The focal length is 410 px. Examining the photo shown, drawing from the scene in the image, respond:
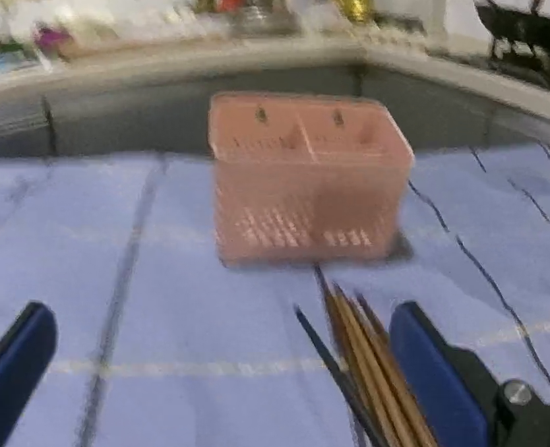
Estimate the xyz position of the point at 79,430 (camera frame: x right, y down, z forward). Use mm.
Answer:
(-110, 125, 198)

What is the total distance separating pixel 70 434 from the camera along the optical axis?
194 mm

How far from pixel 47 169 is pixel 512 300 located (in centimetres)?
55.0

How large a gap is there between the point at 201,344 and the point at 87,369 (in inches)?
3.16

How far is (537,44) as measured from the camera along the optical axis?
2.487 feet

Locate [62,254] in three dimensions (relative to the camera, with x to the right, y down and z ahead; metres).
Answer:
(-0.189, 0.030, 0.329)

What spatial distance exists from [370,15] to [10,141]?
1.07m

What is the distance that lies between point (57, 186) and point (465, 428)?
475 millimetres

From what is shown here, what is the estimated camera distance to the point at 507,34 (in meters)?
0.79

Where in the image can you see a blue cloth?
(216, 429)

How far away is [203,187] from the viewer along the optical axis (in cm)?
46.2

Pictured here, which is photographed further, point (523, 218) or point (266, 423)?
point (523, 218)

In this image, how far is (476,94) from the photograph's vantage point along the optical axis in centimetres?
74.6

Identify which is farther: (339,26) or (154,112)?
(339,26)

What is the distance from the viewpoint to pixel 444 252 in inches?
14.95

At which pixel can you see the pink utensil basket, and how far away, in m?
[308,178], 0.307 m

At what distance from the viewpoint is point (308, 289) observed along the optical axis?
32.8cm

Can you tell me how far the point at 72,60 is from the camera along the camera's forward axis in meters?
0.65
